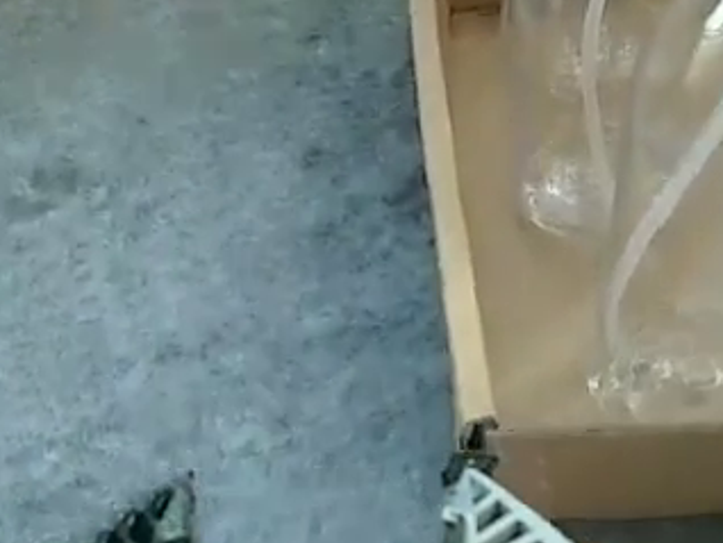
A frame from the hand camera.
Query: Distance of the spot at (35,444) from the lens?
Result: It's roughly 22.4 centimetres from the lens.
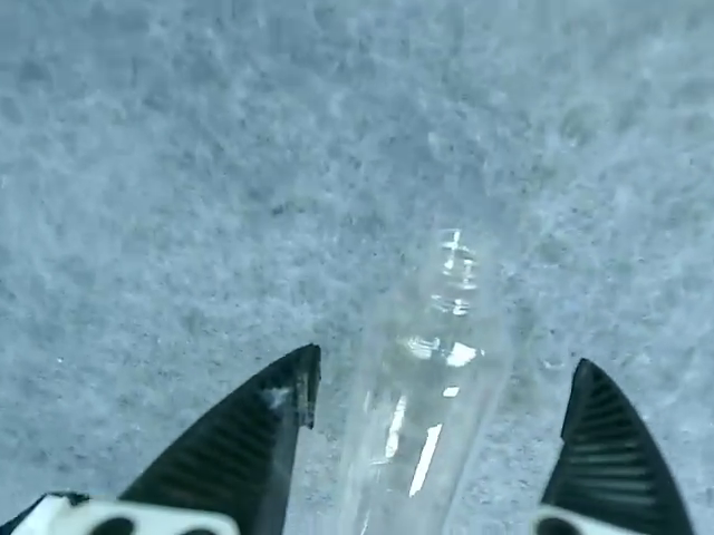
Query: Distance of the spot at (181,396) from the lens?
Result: It's roughly 19.1 centimetres from the lens.
